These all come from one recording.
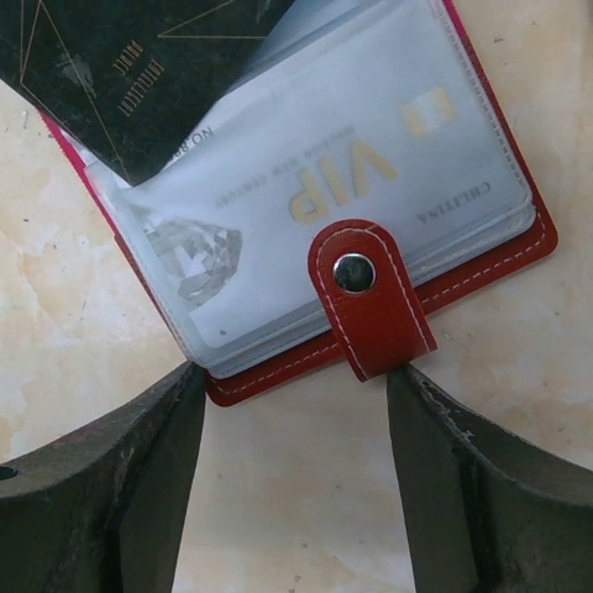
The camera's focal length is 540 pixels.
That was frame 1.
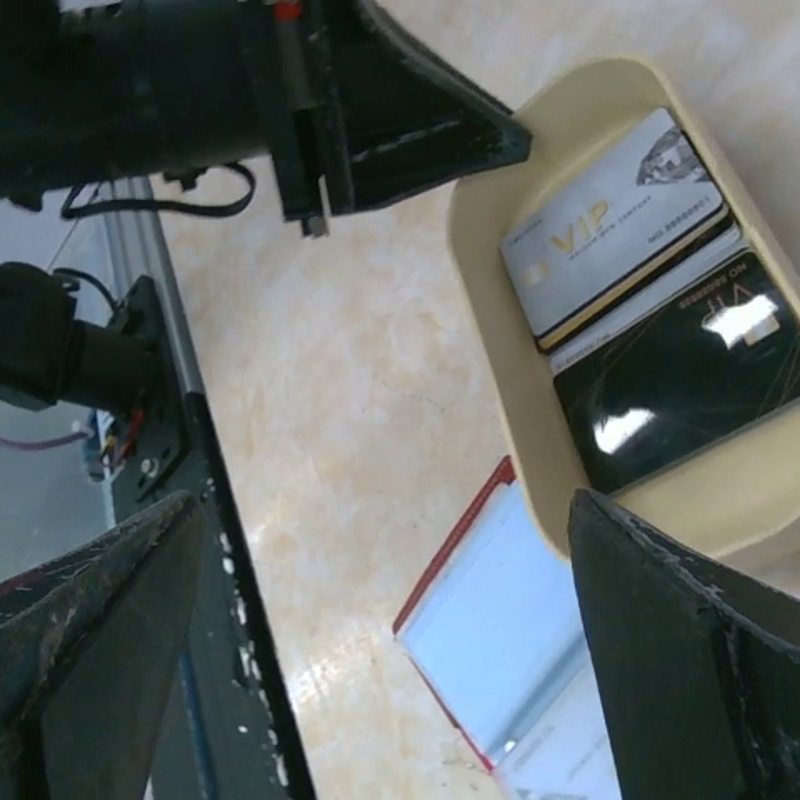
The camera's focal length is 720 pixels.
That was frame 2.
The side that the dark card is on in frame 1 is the left.
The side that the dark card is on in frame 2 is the right.
